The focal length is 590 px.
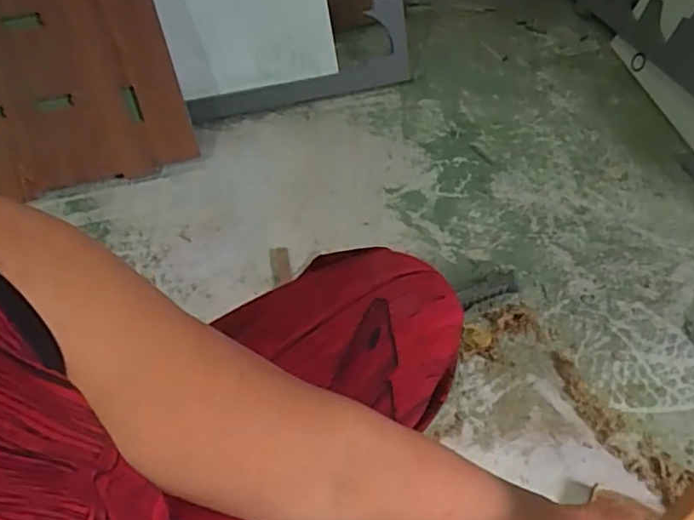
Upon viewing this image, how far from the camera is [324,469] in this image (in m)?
0.332

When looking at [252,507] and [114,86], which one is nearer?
[252,507]

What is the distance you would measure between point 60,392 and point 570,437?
62.4cm

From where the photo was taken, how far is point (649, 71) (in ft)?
3.298

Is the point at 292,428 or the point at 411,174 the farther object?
the point at 411,174

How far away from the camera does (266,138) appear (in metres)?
1.026

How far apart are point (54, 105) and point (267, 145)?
1.010 feet

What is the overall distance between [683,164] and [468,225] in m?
0.382

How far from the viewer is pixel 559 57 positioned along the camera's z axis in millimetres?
1119

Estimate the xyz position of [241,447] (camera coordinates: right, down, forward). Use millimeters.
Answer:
(-50, 92, 295)

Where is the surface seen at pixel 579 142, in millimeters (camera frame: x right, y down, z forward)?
(400, -202, 979)

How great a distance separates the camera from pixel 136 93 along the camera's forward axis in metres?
0.940

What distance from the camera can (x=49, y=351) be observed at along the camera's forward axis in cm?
21.6

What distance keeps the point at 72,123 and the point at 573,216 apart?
0.767 metres

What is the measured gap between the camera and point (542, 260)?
833mm

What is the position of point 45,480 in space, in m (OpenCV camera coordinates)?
(-0.106, 0.079, 0.223)

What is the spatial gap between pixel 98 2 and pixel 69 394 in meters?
0.843

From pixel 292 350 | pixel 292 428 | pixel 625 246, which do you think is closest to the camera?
pixel 292 428

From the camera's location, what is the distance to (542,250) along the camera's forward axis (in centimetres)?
84.7

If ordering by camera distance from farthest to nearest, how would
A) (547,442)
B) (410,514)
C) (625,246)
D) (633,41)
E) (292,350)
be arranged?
(633,41), (625,246), (547,442), (292,350), (410,514)

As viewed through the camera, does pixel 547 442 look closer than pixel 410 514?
No

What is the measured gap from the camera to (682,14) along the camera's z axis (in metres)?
1.001

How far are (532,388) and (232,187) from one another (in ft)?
1.782
